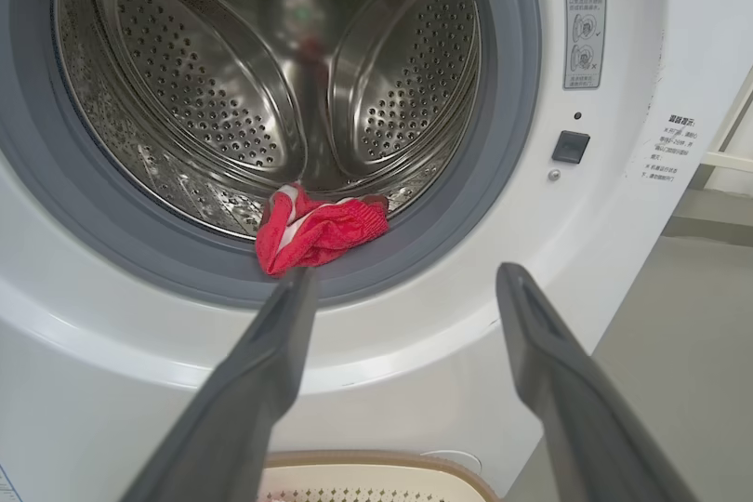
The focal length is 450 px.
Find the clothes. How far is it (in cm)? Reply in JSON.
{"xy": [318, 228], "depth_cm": 37.6}
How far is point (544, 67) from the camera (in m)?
0.298
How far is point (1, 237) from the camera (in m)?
0.300
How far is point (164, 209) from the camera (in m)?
0.383
